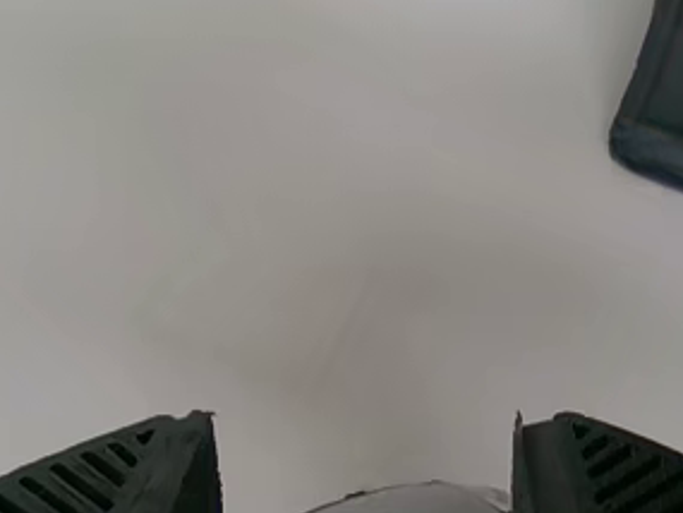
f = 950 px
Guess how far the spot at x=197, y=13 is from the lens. 15.2 in
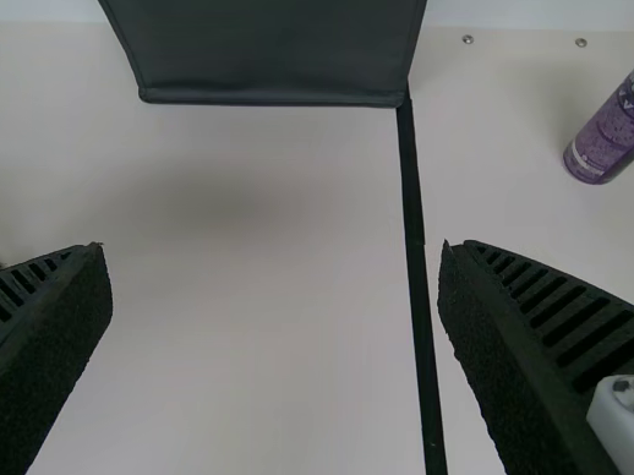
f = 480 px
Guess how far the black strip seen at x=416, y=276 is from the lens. 18.0 in
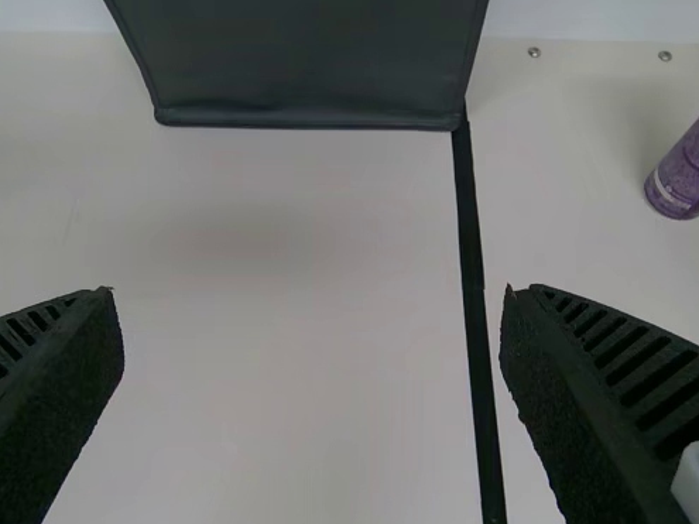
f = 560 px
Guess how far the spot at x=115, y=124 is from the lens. 21.1 in
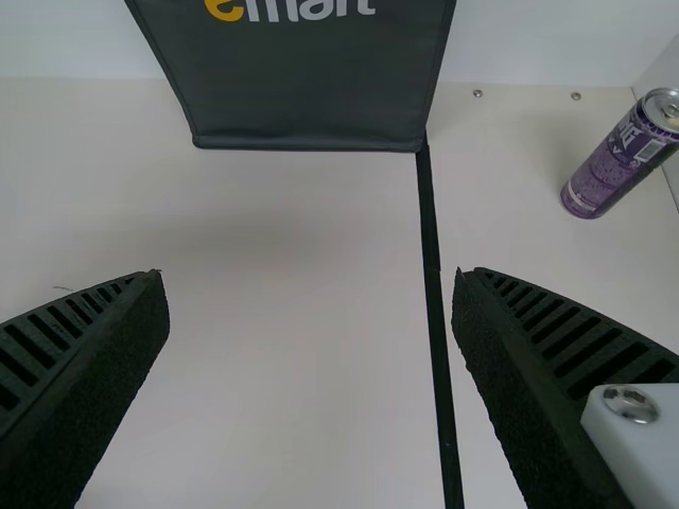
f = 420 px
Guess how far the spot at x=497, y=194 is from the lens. 20.2 in
